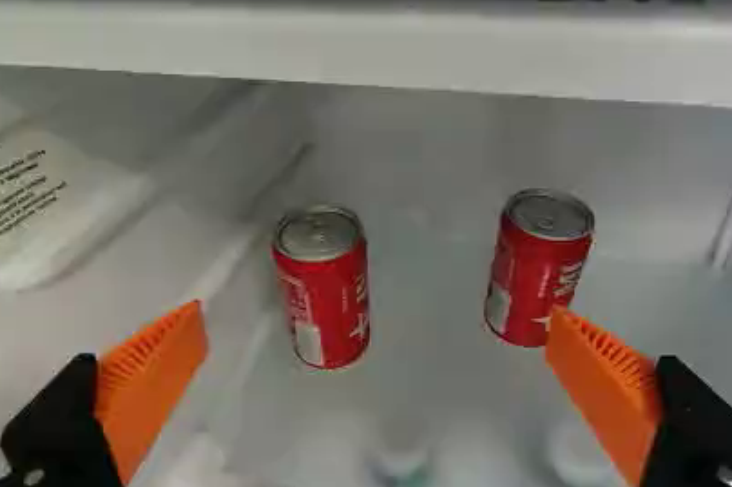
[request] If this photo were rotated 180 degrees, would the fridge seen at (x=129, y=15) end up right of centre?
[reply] yes
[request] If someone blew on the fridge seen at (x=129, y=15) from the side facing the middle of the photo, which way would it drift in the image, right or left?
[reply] left
